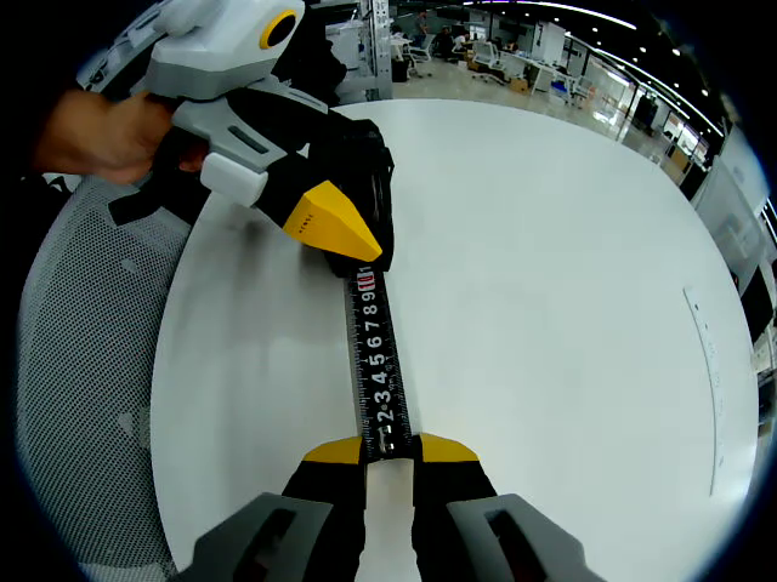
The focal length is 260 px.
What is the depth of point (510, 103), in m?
2.035
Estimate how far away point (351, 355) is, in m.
0.145
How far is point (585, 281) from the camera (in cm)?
15.9
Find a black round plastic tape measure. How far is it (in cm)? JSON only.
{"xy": [386, 435], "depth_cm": 10.6}
